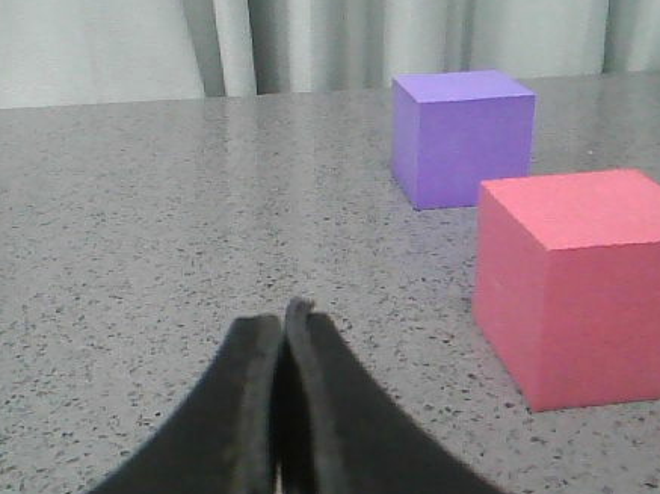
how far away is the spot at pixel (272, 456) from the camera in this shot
9.7cm
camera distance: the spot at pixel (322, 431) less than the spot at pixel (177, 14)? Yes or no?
yes
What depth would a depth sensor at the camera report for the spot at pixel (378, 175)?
44.9cm
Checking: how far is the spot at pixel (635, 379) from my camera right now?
25.0cm
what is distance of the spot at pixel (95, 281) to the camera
33.4cm
